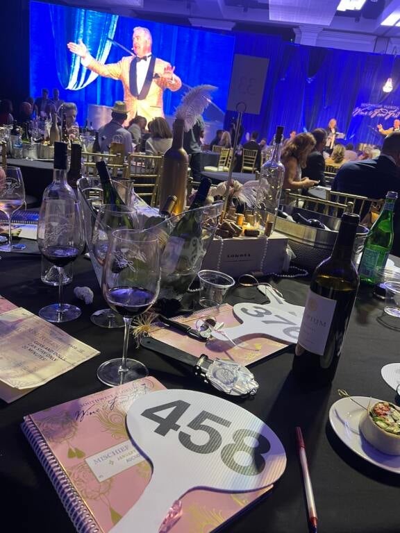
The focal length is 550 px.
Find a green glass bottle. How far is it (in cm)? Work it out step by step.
Position in the image: (378, 242)
Edges: (366, 282), (393, 191)
Apparent size = sqrt((393 - 366)^2 + (282 - 191)^2) = 95 px
Real size: about 26.1 cm
Depth = focal length * real size / apparent size = 550 * 26.1 / 95 = 151.1 cm
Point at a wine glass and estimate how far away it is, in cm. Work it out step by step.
Position in the image: (129, 293)
Edges: (119, 384), (136, 231)
Apparent size = sqrt((136 - 119)^2 + (384 - 231)^2) = 154 px
Real size: about 23.4 cm
Depth = focal length * real size / apparent size = 550 * 23.4 / 154 = 83.6 cm
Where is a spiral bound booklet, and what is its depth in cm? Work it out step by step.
Position in the image: (113, 463)
Edges: (26, 417), (221, 523)
Apparent size = sqrt((221 - 26)^2 + (523 - 417)^2) = 222 px
Real size: about 27.6 cm
Depth = focal length * real size / apparent size = 550 * 27.6 / 222 = 68.4 cm
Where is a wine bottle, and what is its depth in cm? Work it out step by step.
Position in the image: (328, 309)
Edges: (310, 381), (352, 214)
Apparent size = sqrt((352 - 310)^2 + (381 - 214)^2) = 172 px
Real size: about 27.7 cm
Depth = focal length * real size / apparent size = 550 * 27.7 / 172 = 88.6 cm
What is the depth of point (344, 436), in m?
0.787
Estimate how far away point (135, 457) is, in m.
0.703
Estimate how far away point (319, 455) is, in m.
0.758
